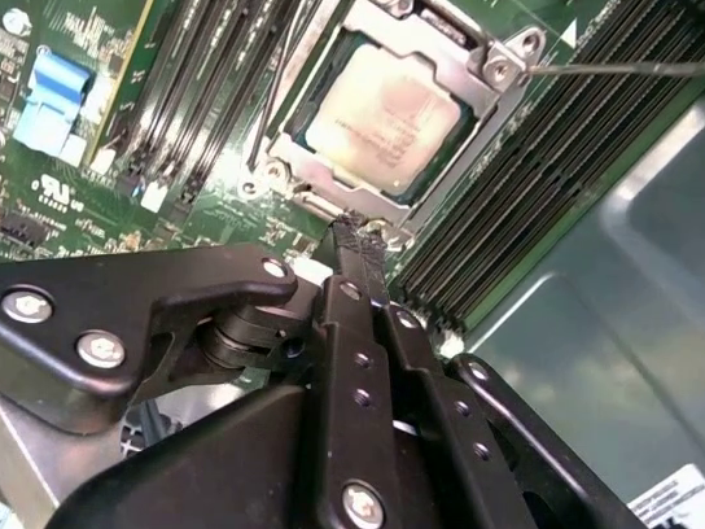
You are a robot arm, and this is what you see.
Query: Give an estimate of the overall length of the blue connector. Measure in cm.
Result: Around 3.3 cm
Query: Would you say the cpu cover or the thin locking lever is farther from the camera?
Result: The cpu cover
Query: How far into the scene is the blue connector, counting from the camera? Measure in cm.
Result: Around 17.7 cm
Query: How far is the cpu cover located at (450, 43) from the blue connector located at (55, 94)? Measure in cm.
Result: Around 13.5 cm
